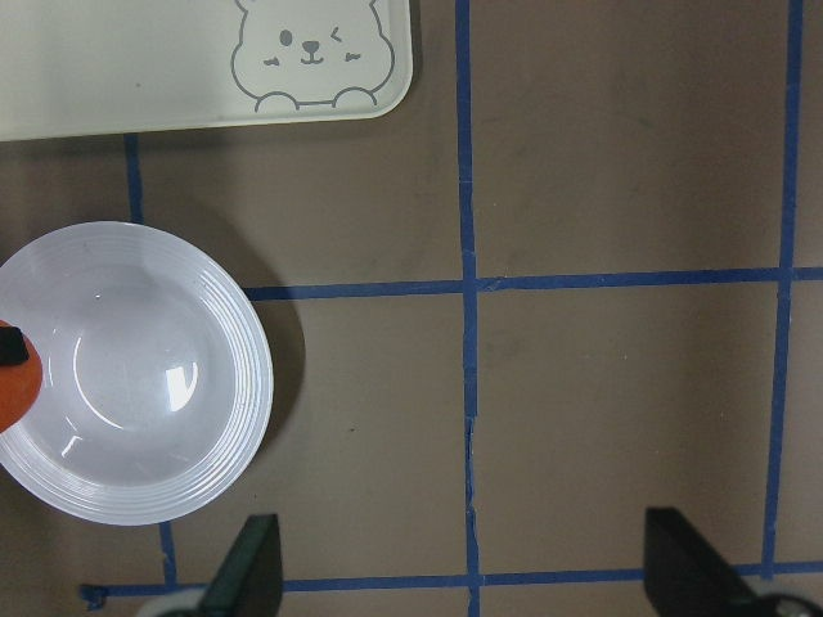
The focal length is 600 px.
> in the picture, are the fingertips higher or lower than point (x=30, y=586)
higher
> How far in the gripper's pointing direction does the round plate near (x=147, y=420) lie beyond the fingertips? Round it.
approximately 29 centimeters
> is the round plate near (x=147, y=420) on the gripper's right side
no
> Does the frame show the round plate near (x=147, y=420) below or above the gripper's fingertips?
above
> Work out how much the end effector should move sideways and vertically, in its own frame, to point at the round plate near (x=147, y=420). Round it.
left by 22 centimeters, down by 6 centimeters
